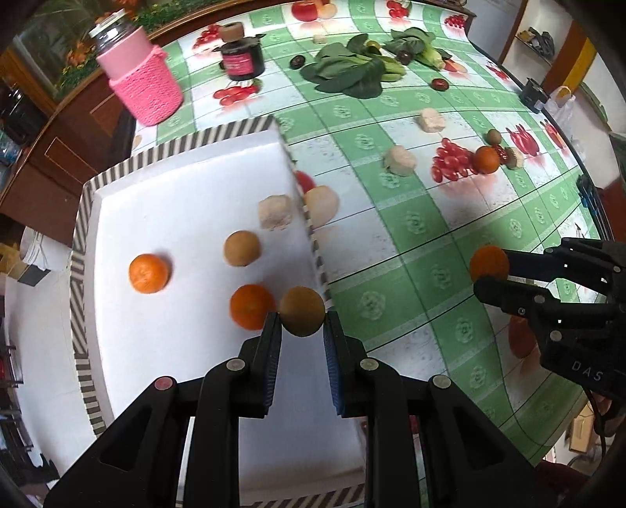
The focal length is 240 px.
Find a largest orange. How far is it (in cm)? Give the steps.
Position in the image: (250, 302)
Edge pixels: (238, 324), (264, 287)
Span in the image = √((264 - 238)² + (324 - 287)²) = 45 px
True span ≈ 3.1 cm
Depth = focal length · true span / span in the image = 240 · 3.1 / 45 = 16.5 cm
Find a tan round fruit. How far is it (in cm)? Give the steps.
Position in the image: (301, 307)
Edge pixels: (285, 294), (319, 328)
Span in the image = √((319 - 285)² + (328 - 294)²) = 48 px
True span ≈ 2.3 cm
Depth = focal length · true span / span in the image = 240 · 2.3 / 48 = 11.5 cm
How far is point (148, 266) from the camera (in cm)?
15.8
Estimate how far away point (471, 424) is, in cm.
4.4
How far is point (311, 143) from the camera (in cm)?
22.2
